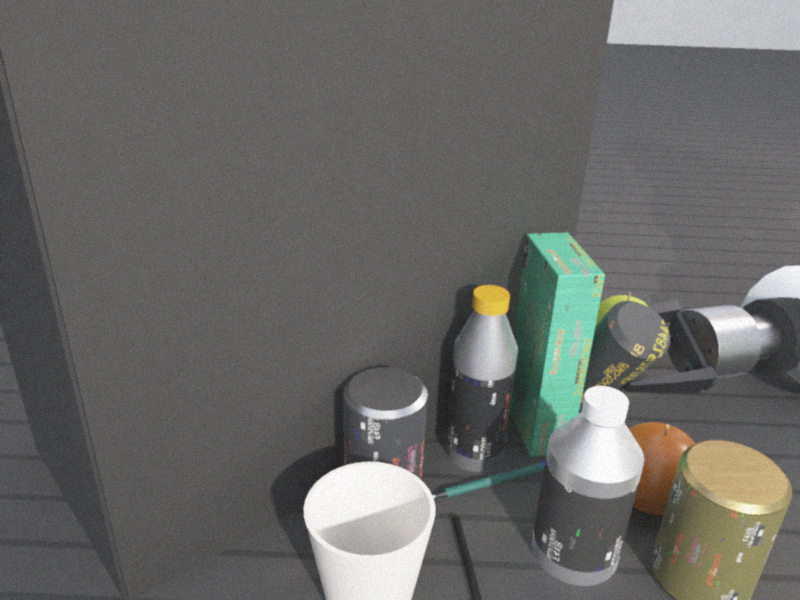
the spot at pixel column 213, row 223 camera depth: 43.8 centimeters.
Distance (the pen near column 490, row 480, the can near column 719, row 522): 20.3 centimeters.
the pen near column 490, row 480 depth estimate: 62.8 centimeters.
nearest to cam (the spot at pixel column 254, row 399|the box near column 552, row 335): The spot at pixel column 254, row 399.
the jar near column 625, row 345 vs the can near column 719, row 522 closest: The can.
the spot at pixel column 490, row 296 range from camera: 58.4 centimeters.
